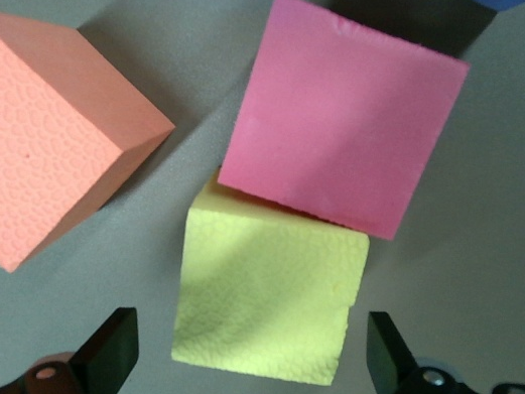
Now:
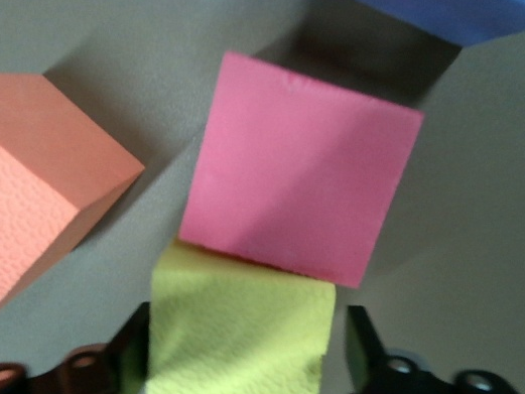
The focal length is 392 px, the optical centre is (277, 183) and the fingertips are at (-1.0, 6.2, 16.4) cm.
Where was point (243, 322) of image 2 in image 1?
[276, 268]
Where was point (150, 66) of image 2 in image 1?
[185, 23]
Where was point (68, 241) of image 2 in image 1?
[102, 192]
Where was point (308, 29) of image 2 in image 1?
out of view
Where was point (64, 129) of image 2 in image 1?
[101, 80]
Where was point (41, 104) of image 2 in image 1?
[79, 55]
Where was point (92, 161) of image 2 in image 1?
[129, 112]
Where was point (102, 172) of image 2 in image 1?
[138, 123]
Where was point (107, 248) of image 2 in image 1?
[134, 208]
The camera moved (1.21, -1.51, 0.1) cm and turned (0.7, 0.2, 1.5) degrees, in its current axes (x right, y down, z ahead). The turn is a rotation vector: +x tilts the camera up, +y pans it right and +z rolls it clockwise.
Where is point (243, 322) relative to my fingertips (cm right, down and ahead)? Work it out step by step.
Same point in image 1: (276, 268)
Lens distortion: small
Corrected for the turn = (276, 268) rotated by (-0.7, -0.2, -1.5) degrees = (277, 273)
Shift in y = 273 - 322 = -49 px
Pixels from centre = 273 - 183 = 90 px
Depth = (focal length * move down - pixels from centre * move ahead) / shift = (392 * (-1.51) - 90 * 0.1) / (-49) = (-591.92 - 9) / (-49) = -600.92 / (-49) = 12.3 cm
Right of the camera = (x - centre x) * depth / focal length = (243 - 277) * 12.3 / 392 = -1.1 cm
Down from the camera = (y - centre y) * depth / focal length = (322 - 183) * 12.3 / 392 = 4.4 cm
Offset = (right, down, depth) - fingertips = (-1.1, 4.4, 12.3) - (-1.0, 6.2, 16.4) = (-0.1, -1.8, -4.1) cm
If I closed now, would that point be between the fingertips? no
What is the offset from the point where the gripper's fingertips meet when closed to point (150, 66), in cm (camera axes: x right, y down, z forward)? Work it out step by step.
Same point in image 1: (185, 23)
Lens distortion: small
Corrected for the turn = (185, 23) rotated by (-0.7, -0.2, -1.5) degrees = (180, 31)
Shift in y = 31 - 66 = -35 px
Pixels from centre = 31 - 183 = -152 px
Depth = (focal length * move down - pixels from centre * move ahead) / shift = (392 * (-1.51) - (-152) * 0.1) / (-35) = (-591.92 - (-15.2)) / (-35) = -576.72 / (-35) = 16.5 cm
Right of the camera = (x - centre x) * depth / focal length = (150 - 277) * 16.5 / 392 = -5.3 cm
Down from the camera = (y - centre y) * depth / focal length = (66 - 183) * 16.5 / 392 = -4.9 cm
Offset = (right, down, depth) - fingertips = (-5.3, -4.9, 16.5) - (-1.0, 6.2, 16.4) = (-4.3, -11.1, 0.1) cm
If I closed now, would that point be between the fingertips? no
